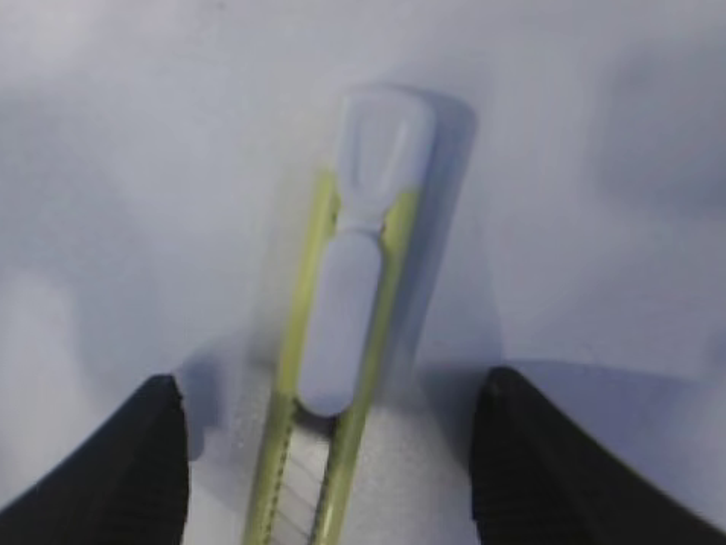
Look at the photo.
**Question:** What distance is there between the spot at <50, 52> and the spot at <259, 321> (cm)? Answer in a sentence.
**Answer:** My estimate is 5.3 centimeters.

**Question:** Depth of the spot at <76, 26> from the viewer (cm)? Tell me briefly.
**Answer:** 11.2 centimeters, roughly.

**Question:** Say the depth of the spot at <259, 321>. I need it in cm. Tell me briefly.
**Answer:** About 12.2 centimeters from the camera.

